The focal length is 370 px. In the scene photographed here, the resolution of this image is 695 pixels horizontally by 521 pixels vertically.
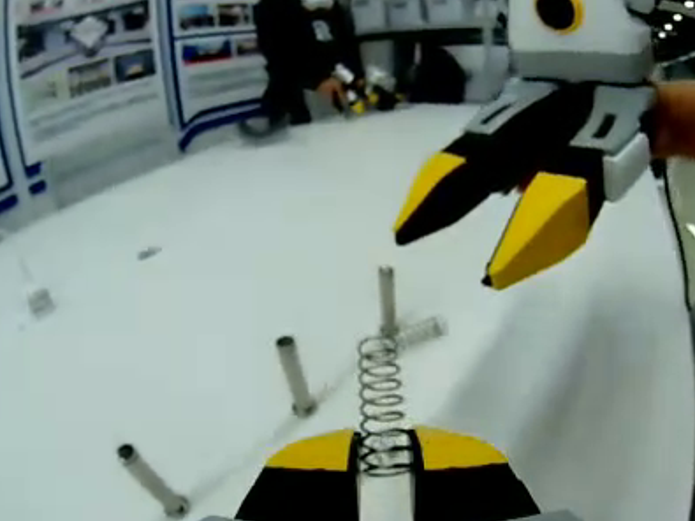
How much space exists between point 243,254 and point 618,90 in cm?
39.4

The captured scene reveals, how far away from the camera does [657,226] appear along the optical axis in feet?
1.269

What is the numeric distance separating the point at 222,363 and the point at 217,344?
0.024 metres

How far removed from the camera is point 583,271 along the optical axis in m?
0.321

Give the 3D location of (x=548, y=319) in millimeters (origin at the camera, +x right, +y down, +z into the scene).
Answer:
(162, 49, 271)

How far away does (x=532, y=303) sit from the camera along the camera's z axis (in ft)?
0.959

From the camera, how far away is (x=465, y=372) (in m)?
0.239

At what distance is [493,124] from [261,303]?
25.1 cm

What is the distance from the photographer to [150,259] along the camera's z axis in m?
0.440

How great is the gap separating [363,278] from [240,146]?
882 mm

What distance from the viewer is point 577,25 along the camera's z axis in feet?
0.415

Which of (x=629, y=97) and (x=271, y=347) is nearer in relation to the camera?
(x=629, y=97)

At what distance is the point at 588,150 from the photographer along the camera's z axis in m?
0.119

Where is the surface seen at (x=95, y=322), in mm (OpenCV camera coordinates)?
(-265, 66, 324)

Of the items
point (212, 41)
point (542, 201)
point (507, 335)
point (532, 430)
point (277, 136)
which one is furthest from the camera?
point (212, 41)

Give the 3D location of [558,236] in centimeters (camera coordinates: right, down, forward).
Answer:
(7.3, -0.8, 11.5)

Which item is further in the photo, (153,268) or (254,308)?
(153,268)

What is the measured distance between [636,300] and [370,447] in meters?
0.304

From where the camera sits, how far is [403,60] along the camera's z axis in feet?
11.110

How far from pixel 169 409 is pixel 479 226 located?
382 millimetres

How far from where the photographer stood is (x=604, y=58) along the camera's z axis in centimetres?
12.9

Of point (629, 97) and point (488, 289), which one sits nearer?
point (629, 97)

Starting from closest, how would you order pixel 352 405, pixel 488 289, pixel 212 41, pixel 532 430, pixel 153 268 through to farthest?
pixel 532 430 → pixel 352 405 → pixel 488 289 → pixel 153 268 → pixel 212 41
